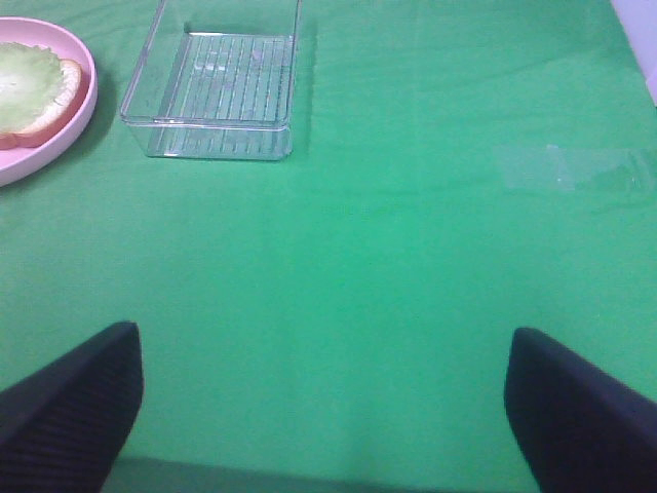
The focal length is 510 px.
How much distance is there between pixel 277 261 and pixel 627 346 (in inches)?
9.50

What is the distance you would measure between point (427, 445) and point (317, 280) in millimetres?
127

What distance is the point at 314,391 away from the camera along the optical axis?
32.1 centimetres

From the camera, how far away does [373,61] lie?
505 millimetres

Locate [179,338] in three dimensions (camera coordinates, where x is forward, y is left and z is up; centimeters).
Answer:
(34.1, 9.9, -7.3)

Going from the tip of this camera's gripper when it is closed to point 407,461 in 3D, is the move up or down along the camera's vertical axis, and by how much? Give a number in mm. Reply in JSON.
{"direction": "down", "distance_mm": 104}

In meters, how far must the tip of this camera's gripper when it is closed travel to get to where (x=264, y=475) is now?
0.209

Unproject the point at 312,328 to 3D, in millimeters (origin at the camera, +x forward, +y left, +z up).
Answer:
(345, 11, -67)

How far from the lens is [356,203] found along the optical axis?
40.5 centimetres

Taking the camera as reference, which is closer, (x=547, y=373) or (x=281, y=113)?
(x=547, y=373)

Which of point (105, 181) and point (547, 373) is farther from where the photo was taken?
point (105, 181)

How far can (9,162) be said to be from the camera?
0.417 metres

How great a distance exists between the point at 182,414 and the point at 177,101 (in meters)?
0.282

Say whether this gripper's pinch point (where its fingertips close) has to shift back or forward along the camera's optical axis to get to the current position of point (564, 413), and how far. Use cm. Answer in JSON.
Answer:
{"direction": "back", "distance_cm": 2.1}

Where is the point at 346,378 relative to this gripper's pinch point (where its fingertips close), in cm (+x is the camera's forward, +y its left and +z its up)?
(20.6, -1.1, -6.4)

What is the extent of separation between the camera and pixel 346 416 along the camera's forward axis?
12.33 inches

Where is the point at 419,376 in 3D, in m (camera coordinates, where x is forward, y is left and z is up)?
(0.327, -0.057, -0.094)

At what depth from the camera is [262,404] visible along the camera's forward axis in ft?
1.041

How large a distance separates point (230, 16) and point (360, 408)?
0.422 metres

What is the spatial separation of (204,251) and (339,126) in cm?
16.4

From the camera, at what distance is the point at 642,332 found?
1.131 feet

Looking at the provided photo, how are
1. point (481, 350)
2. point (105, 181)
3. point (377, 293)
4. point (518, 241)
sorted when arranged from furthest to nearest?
point (105, 181) > point (518, 241) > point (377, 293) > point (481, 350)

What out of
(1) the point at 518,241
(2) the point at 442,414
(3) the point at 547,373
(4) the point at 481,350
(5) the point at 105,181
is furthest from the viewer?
(5) the point at 105,181

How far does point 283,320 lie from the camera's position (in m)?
0.348

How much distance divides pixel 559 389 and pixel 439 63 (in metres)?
0.451

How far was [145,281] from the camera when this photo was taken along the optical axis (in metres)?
0.365

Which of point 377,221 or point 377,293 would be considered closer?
point 377,293
